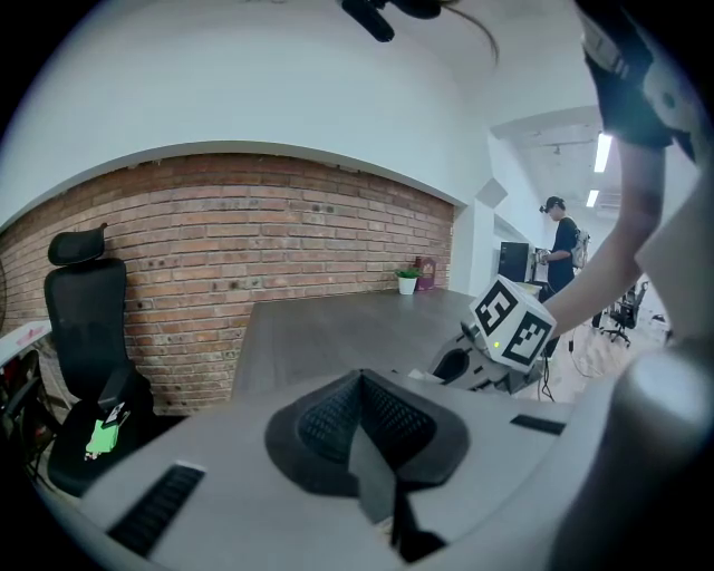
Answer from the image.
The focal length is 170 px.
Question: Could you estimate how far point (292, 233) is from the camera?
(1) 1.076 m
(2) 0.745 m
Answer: 2

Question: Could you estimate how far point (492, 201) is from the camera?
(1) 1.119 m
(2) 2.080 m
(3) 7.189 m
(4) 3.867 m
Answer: 1

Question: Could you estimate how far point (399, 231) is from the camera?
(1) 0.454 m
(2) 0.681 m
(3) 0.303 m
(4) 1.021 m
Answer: 4

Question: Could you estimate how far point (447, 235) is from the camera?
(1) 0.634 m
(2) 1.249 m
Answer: 2

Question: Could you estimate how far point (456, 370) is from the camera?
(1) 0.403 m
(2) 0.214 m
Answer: 2

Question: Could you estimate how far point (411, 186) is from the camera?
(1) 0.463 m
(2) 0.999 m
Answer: 2

